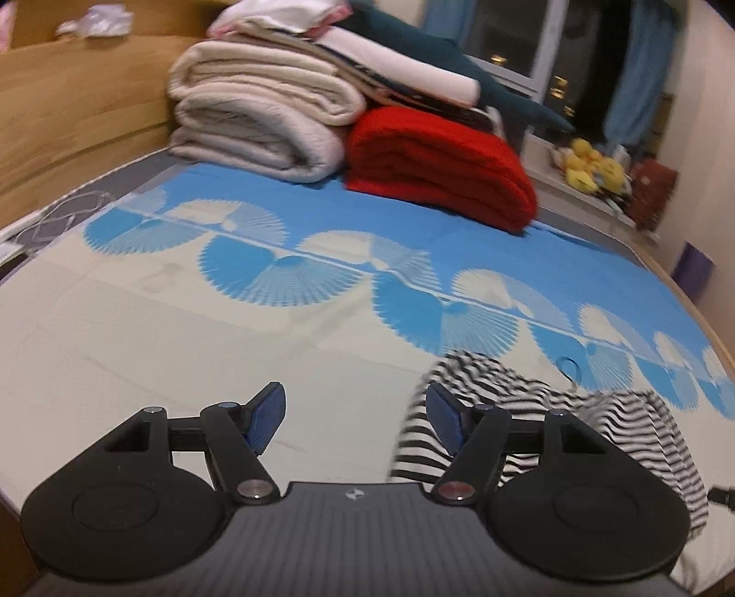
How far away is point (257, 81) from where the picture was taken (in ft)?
2.455

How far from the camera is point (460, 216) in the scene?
89.7cm

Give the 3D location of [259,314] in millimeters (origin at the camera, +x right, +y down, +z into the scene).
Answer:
(-130, 9, 439)

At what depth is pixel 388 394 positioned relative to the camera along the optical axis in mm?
380

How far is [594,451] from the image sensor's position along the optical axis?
0.223ft

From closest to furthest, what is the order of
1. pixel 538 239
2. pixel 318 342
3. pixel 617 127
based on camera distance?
pixel 318 342 → pixel 538 239 → pixel 617 127

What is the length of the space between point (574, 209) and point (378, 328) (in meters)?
1.281

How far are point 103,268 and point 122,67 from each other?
61.3cm

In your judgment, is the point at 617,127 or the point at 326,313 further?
the point at 617,127

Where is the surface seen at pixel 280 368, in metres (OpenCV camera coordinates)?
(-0.088, 0.070, 0.377)

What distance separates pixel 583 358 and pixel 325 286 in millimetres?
470

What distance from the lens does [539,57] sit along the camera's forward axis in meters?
1.413

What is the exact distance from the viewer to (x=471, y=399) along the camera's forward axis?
344 millimetres

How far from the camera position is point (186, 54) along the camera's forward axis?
27.46 inches

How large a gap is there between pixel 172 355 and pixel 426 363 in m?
0.316

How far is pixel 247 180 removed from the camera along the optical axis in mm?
796

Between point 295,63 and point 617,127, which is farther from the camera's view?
point 617,127

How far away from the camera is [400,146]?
783 mm

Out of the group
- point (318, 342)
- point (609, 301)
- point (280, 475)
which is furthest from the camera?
point (609, 301)

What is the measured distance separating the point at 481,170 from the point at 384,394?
2.216ft

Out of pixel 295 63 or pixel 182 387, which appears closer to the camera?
pixel 182 387

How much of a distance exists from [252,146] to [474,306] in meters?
0.701

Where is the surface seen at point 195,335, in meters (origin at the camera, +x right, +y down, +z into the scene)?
(-0.201, 0.034, 0.384)
